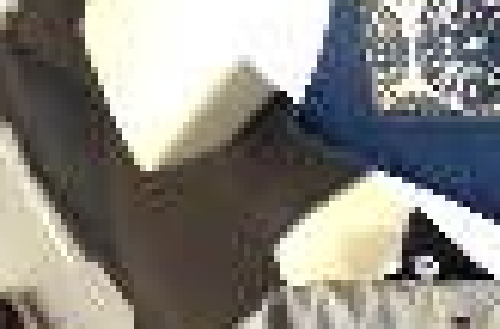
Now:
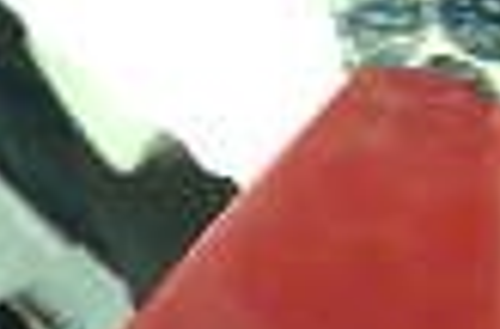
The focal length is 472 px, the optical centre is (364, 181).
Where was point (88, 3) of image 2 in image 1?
out of view
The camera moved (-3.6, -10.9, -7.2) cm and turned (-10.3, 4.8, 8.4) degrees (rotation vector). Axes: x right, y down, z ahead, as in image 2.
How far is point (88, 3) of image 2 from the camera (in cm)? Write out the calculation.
In image 1: out of view, so can't triangulate
Depth by eye ≈ 27.3 cm
